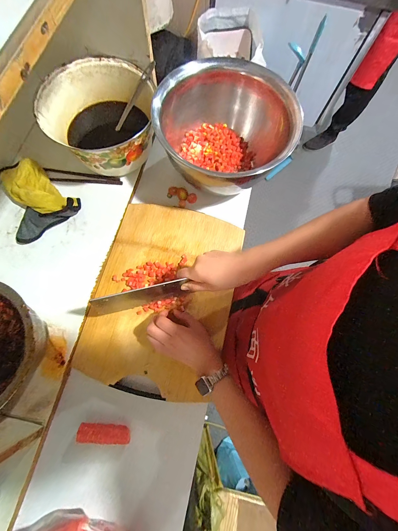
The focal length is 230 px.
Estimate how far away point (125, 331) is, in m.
0.471
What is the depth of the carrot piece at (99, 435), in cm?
40.9
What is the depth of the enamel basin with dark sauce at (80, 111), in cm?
51.1
